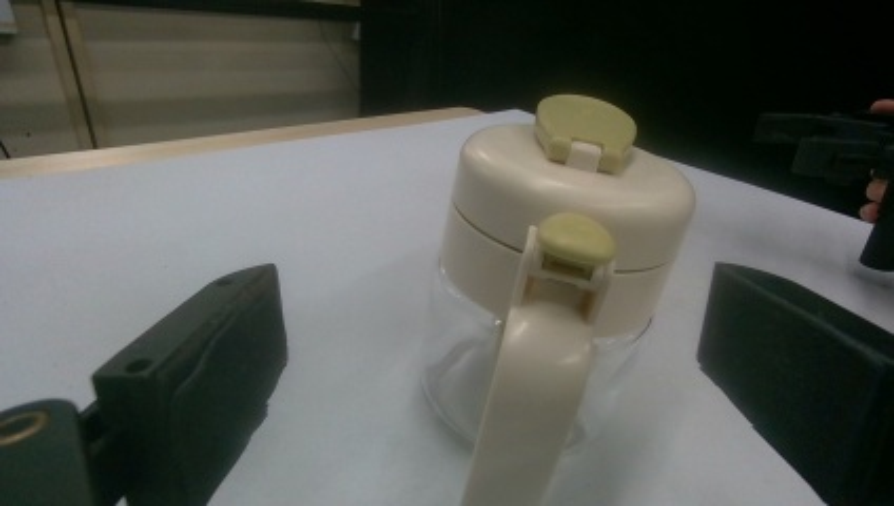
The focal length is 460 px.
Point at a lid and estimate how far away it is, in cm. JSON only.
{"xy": [557, 165], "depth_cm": 13.7}
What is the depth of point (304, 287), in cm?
26.1
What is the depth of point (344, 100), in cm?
186.1
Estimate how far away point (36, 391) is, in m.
0.180
